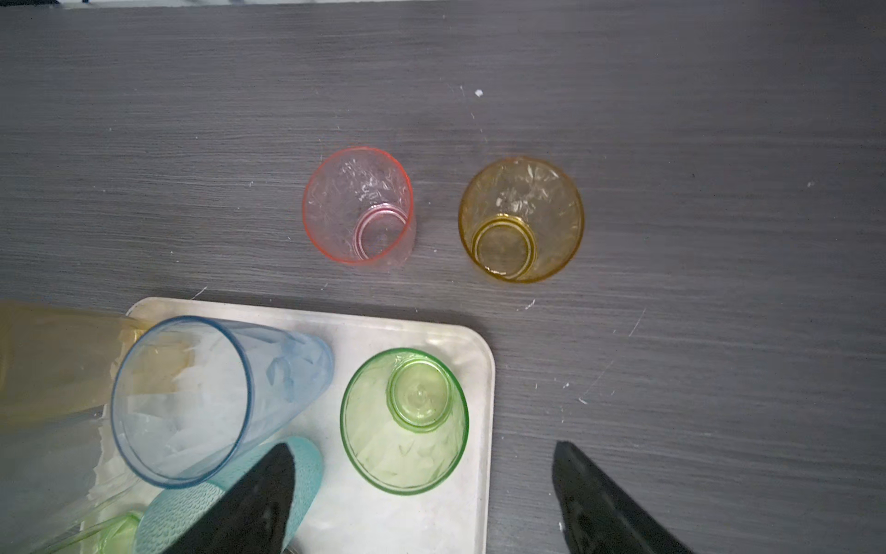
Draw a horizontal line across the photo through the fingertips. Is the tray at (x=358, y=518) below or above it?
Below.
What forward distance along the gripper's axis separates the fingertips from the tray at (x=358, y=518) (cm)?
Approximately 9.8 centimetres.
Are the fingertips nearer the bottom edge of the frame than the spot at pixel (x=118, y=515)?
No.
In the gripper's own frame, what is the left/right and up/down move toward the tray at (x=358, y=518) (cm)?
Left by 6.7 centimetres, down by 21.9 centimetres.
